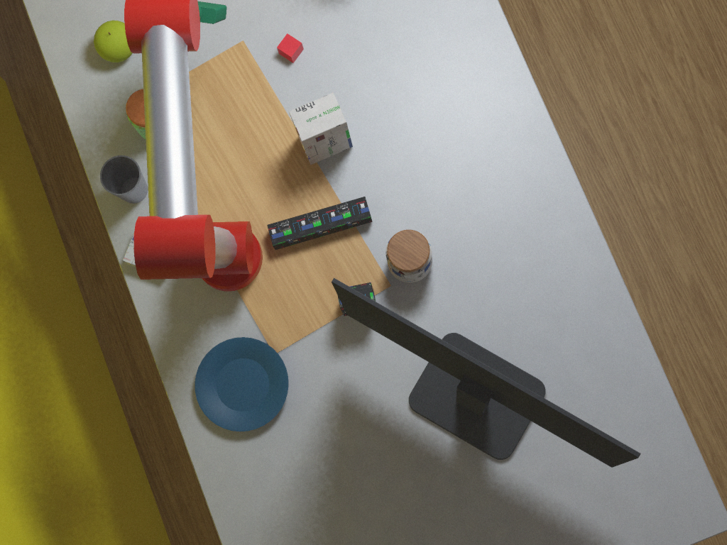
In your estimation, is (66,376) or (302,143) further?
(66,376)

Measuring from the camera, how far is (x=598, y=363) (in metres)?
2.492

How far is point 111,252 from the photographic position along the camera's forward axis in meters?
3.421

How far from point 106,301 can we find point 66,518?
101.6 centimetres

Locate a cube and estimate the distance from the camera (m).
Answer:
[290,48], 2.611 m

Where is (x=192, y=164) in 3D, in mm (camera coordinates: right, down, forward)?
(-271, -172, 2101)

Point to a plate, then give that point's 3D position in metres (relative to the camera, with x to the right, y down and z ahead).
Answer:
[241, 384], at (-0.232, 0.213, 2.521)

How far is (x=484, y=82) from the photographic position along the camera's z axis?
2.610 m

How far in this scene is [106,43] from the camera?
2.598 metres

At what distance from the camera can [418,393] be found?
2.493m

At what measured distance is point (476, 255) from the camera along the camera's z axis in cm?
254.6

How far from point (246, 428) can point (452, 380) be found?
1.305 feet

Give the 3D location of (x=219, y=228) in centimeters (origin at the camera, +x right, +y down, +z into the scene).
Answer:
(-26.0, -8.0, 239.9)

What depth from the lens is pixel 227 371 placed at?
2.528 m

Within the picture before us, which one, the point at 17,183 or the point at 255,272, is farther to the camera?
the point at 17,183

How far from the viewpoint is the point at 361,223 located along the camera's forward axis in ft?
8.391

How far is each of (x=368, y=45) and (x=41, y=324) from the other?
930 millimetres

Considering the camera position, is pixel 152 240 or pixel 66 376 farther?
pixel 66 376

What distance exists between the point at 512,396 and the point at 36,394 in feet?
3.254
